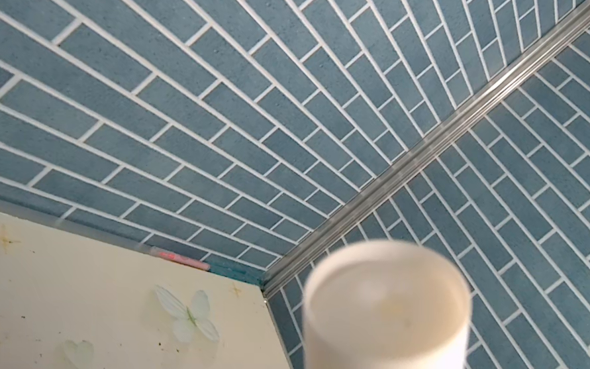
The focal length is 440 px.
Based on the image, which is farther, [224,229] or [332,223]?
[332,223]

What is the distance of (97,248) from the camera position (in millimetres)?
635

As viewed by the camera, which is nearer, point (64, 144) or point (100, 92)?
point (100, 92)

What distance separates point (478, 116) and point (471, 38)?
0.558ft

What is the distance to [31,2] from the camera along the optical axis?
0.445 metres

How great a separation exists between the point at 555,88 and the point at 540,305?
1.197 feet

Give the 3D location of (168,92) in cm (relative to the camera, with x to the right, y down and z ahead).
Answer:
(-14.5, -10.6, 56.4)

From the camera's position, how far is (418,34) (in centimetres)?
64.4

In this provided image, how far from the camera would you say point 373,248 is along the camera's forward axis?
6.9cm

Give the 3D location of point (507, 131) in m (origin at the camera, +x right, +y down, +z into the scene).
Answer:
(0.401, -0.091, 0.776)

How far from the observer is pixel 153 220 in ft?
2.342

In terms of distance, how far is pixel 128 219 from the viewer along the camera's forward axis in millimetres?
695

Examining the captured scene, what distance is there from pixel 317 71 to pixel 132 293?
0.360 meters

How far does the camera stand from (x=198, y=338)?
0.677m

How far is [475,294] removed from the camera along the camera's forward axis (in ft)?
2.392

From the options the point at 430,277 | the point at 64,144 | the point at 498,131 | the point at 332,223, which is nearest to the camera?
the point at 430,277

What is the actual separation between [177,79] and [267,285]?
49.7 centimetres

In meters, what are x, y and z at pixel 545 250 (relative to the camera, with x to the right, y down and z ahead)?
(0.415, 0.102, 0.683)

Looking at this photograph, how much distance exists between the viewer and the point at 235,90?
1.956 ft

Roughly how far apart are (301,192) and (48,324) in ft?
1.334

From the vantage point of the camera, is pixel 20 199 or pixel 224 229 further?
pixel 224 229

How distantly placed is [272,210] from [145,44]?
37.8cm

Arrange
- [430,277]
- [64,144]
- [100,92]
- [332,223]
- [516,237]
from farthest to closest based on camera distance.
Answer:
[332,223]
[516,237]
[64,144]
[100,92]
[430,277]
